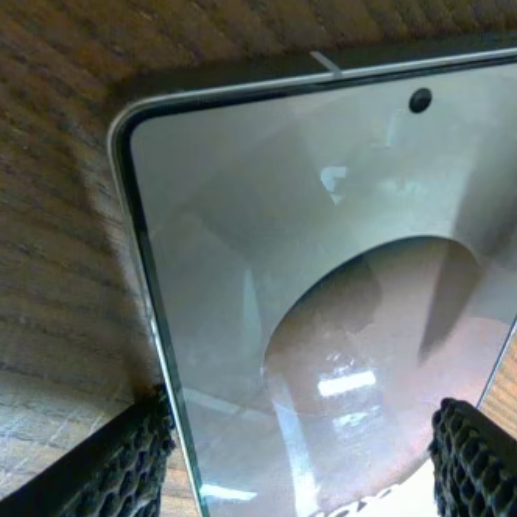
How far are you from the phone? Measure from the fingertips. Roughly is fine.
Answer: 51 mm
